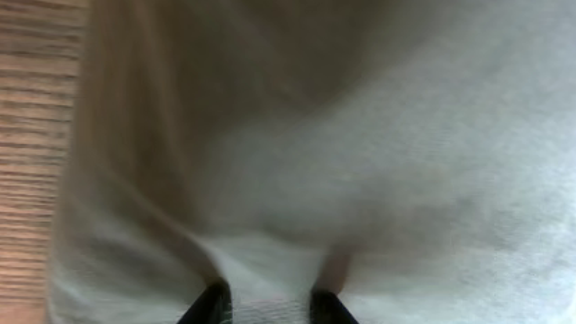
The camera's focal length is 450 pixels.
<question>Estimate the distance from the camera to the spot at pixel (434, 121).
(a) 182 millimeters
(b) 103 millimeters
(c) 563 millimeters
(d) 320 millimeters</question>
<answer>(b)</answer>
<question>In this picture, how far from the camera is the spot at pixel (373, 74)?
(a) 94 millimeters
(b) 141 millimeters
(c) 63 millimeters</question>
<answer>(a)</answer>
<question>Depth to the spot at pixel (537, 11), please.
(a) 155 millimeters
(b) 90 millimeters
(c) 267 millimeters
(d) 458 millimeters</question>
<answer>(b)</answer>
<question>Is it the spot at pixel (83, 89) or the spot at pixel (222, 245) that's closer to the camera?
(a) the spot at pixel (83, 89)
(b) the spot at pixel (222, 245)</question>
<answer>(a)</answer>
